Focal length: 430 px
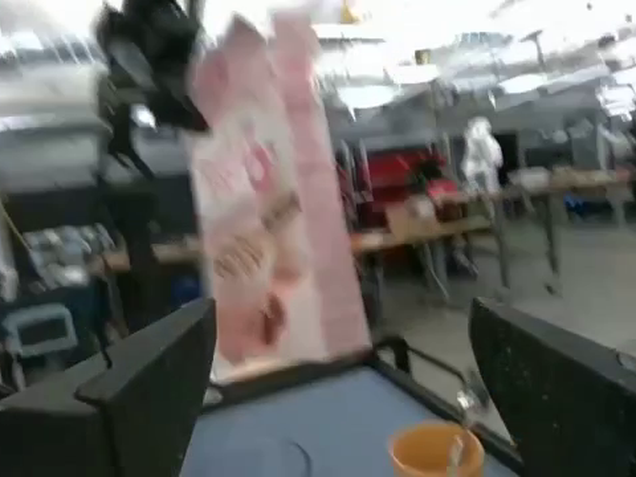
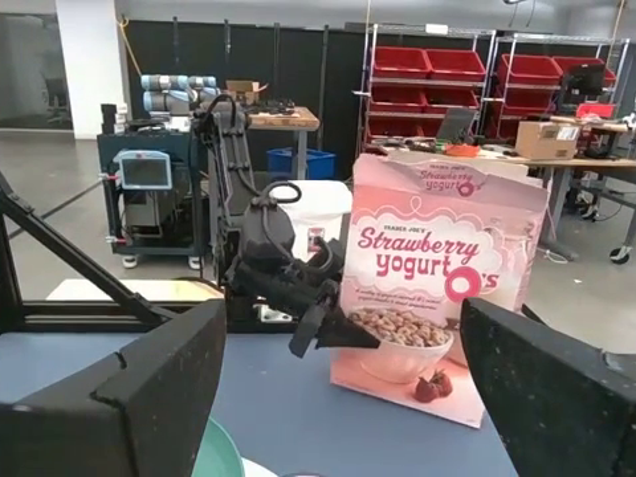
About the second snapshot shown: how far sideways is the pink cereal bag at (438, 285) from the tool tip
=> Probably 14.2 cm right.
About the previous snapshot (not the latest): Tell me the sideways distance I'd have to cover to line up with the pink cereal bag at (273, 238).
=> Probably 3.5 cm left.
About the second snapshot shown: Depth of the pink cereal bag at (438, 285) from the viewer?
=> I'd estimate 48.0 cm.
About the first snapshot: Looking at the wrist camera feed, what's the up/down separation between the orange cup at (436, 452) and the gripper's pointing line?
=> I'd say 26.7 cm down.
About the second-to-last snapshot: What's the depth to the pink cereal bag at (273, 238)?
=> Its depth is about 36.3 cm.
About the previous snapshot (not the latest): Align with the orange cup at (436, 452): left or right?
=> Right, that's it.
